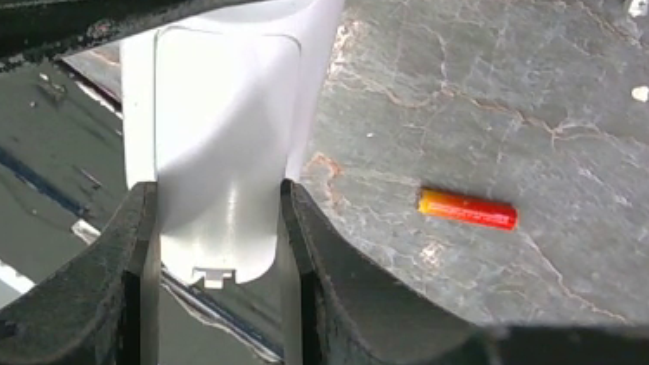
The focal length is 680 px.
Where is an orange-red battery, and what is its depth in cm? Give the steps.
Location: (494, 215)
Edges: (418, 200), (517, 220)
Size in the image = √((517 − 418)² + (220 − 200)²) = 101 px
Real size ≈ 4.4 cm
Distance from the camera = focal length × real size ÷ size in the image = 680 × 4.4 ÷ 101 = 29.6 cm
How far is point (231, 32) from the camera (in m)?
0.122
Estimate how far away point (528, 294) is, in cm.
32.3
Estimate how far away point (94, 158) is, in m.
0.323
